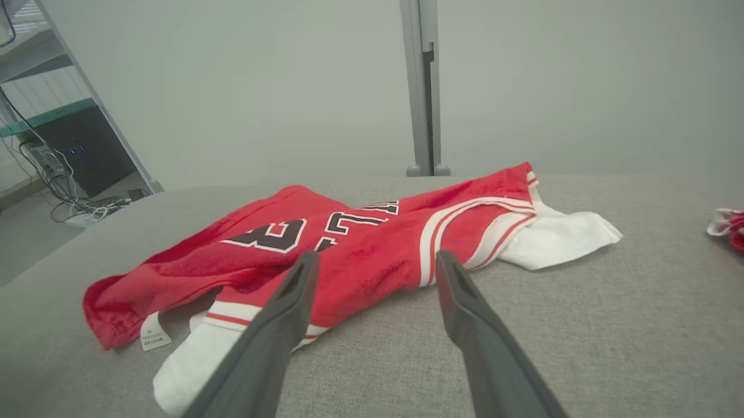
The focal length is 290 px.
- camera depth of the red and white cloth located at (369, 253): 220 mm
